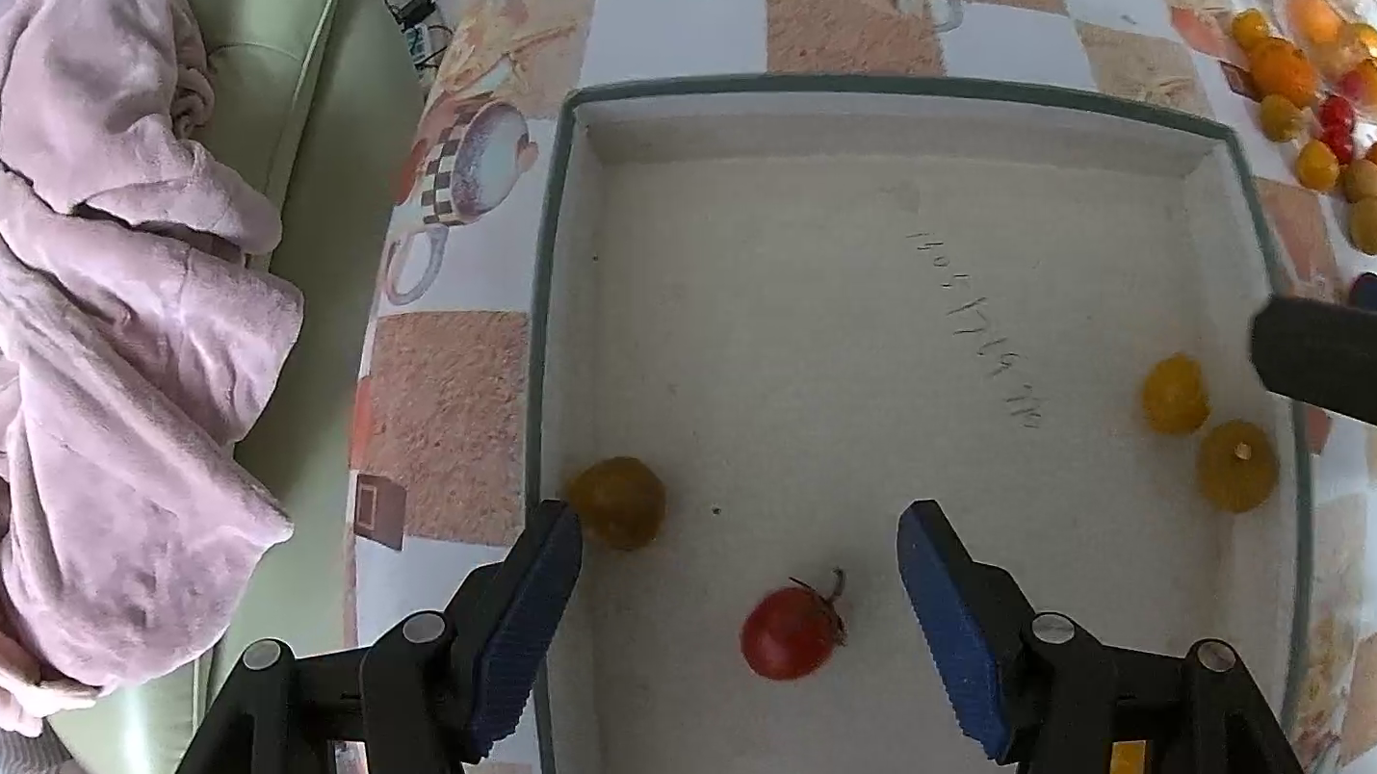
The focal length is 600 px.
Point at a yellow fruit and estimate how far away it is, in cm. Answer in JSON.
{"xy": [618, 503], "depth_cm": 13.4}
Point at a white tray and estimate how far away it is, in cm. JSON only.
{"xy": [830, 108], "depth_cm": 15.0}
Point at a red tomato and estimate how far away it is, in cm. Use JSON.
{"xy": [789, 632], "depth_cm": 12.3}
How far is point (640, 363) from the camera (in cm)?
15.8
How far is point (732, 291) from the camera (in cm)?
16.1
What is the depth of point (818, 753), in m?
0.13
